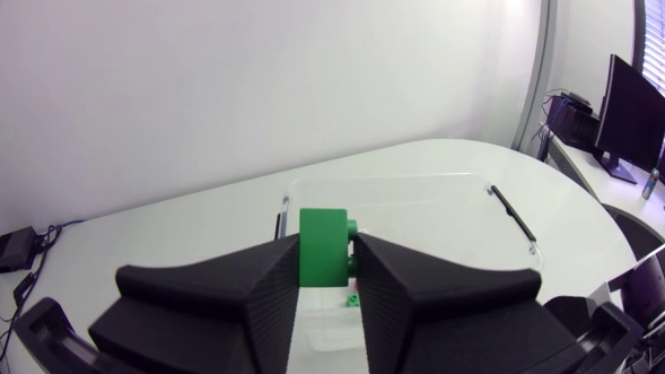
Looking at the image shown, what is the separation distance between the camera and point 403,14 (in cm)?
54.7

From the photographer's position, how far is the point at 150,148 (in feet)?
1.53

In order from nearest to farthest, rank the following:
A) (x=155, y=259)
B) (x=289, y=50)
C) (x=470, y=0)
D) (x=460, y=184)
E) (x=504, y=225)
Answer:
1. (x=504, y=225)
2. (x=460, y=184)
3. (x=155, y=259)
4. (x=289, y=50)
5. (x=470, y=0)

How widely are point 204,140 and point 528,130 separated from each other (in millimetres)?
1065

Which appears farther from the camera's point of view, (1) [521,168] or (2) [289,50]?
(1) [521,168]

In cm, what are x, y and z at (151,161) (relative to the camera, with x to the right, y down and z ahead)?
(-41.7, -5.4, 48.3)

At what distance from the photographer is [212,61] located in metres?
0.43

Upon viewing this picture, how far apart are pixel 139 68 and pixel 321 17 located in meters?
0.41

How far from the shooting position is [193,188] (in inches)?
22.61

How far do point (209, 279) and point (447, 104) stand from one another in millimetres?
938

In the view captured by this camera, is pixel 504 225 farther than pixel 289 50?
No

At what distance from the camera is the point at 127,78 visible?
0.36 metres

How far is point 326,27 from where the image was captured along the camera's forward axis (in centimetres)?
49.6

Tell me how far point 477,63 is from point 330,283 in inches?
39.32

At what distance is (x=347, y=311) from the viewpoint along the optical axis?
181 millimetres

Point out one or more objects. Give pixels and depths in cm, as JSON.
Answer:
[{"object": "green duplo brick", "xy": [321, 246], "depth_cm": 10.0}]

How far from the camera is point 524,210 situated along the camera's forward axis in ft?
1.72

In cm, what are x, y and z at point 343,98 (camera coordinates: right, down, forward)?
(2.9, -22.5, 62.7)
